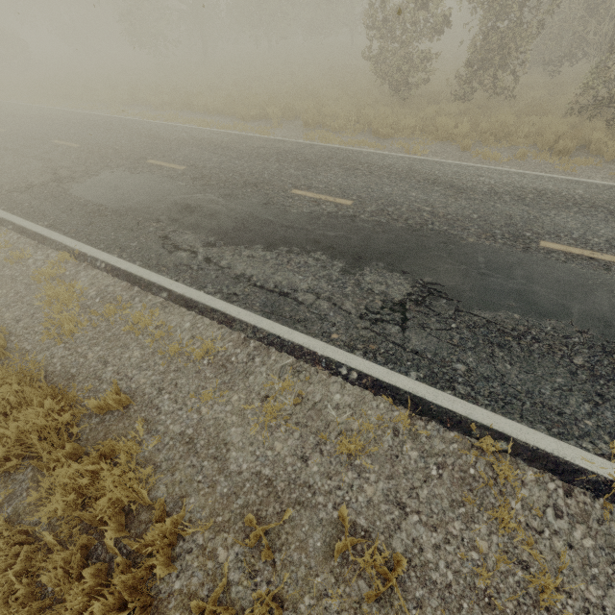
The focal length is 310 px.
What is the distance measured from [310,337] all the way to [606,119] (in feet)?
40.5

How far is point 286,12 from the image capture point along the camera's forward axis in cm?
2314

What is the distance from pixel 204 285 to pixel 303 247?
1834 mm

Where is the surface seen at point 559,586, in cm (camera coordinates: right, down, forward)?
(199, 220, 243)

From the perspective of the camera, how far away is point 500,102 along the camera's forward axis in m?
12.7

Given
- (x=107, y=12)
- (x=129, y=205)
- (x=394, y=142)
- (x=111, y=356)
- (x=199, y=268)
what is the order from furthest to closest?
1. (x=107, y=12)
2. (x=394, y=142)
3. (x=129, y=205)
4. (x=199, y=268)
5. (x=111, y=356)

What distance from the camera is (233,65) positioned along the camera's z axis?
22938mm

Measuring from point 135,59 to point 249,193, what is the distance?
3435 centimetres

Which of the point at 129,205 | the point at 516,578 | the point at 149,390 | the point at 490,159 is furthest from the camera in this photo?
the point at 490,159

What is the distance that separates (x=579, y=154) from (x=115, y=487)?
12778 millimetres

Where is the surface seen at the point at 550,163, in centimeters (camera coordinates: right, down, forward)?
(659, -390, 835)

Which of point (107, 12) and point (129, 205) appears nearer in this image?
point (129, 205)

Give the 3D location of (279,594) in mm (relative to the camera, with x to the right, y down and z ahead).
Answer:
(-227, 2299, 2465)

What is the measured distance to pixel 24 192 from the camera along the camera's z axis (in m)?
7.92

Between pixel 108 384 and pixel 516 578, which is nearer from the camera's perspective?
pixel 516 578

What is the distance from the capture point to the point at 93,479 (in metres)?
3.07

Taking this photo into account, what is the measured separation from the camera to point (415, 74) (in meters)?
12.2

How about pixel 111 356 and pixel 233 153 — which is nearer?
pixel 111 356

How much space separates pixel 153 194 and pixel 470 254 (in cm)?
703

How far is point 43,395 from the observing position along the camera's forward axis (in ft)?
11.7

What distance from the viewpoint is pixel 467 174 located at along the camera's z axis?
298 inches

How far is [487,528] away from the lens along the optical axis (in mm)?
2713
